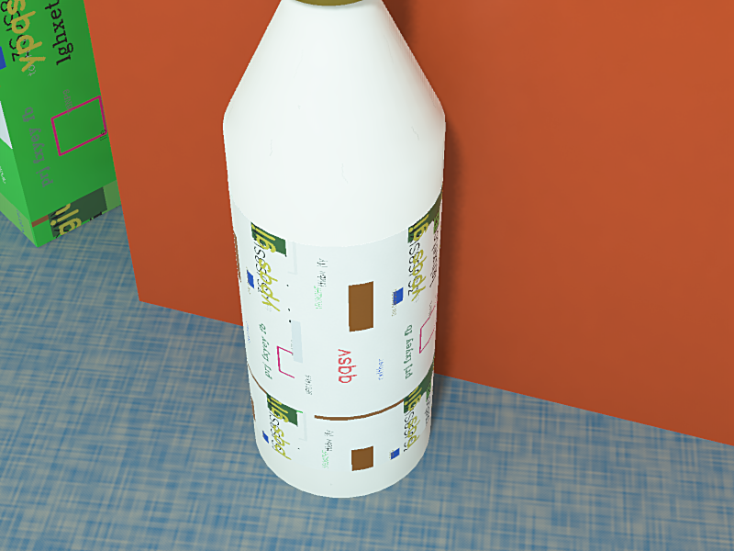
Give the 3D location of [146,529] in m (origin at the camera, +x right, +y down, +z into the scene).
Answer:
(-0.075, 0.086, 0.430)

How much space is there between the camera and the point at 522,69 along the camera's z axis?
374 mm

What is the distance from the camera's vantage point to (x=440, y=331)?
46.3cm

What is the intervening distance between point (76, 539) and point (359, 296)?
0.456 ft

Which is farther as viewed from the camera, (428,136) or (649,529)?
(649,529)

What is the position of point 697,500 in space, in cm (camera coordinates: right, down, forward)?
(11.5, 7.8, 43.8)

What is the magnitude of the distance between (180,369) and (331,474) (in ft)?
0.278

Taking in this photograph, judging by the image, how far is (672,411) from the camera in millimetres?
452

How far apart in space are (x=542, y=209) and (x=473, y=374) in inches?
3.49

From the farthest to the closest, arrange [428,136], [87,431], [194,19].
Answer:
1. [87,431]
2. [194,19]
3. [428,136]

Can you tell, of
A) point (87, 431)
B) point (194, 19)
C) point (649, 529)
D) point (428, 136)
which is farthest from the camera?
point (87, 431)

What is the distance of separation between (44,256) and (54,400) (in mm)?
80

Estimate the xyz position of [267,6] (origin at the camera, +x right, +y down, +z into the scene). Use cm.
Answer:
(-3.1, -8.2, 38.8)

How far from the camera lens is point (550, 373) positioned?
45.9 centimetres

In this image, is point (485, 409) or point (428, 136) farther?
point (485, 409)

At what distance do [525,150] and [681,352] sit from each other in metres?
0.095

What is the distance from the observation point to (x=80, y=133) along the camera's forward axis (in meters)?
0.511

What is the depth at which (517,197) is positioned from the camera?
40.8cm

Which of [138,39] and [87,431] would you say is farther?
[87,431]

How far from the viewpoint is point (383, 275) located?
0.368 meters

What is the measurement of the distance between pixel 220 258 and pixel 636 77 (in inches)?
7.09

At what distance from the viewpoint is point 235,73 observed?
0.411 metres

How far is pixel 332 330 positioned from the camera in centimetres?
37.9
